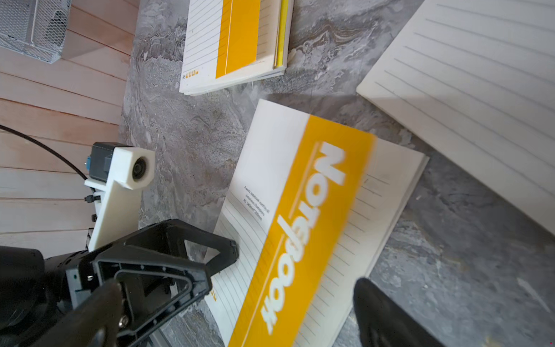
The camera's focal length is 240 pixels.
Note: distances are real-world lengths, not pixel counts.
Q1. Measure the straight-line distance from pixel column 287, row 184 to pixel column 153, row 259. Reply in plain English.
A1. Approximately 121 mm.

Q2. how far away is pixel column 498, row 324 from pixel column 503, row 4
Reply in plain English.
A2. Around 152 mm, point to point.

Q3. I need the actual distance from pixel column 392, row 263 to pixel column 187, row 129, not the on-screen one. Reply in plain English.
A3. About 279 mm.

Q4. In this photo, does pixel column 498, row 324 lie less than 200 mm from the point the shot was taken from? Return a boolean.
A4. True

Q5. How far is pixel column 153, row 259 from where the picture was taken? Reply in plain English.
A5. The depth is 167 mm.

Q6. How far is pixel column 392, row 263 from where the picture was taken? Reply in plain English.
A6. 166 mm or so.

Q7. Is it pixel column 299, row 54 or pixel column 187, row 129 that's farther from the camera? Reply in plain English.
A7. Farther: pixel column 187, row 129

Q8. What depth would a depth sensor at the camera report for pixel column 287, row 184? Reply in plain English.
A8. 217 mm from the camera.

